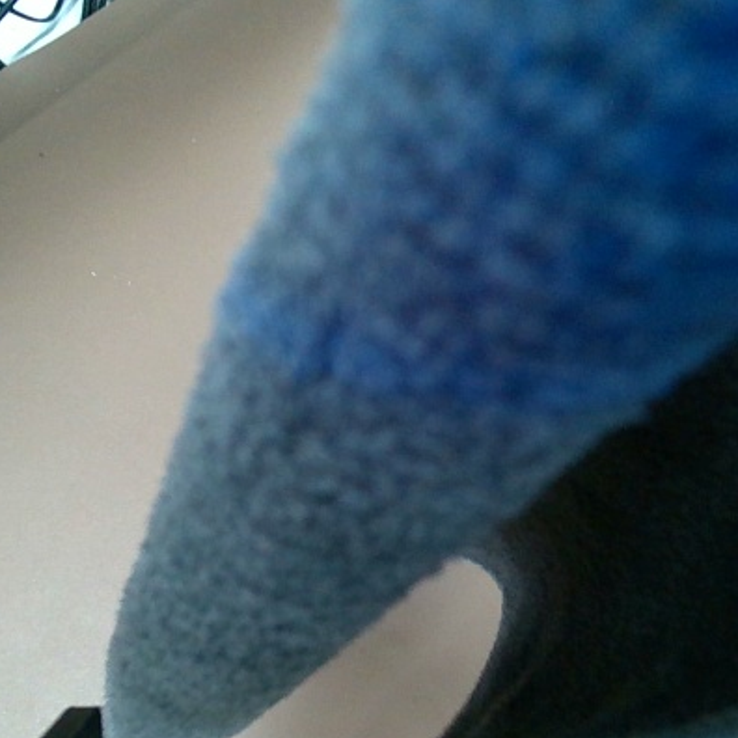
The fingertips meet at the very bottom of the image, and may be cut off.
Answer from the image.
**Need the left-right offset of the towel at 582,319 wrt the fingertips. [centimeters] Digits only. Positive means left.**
-3.2

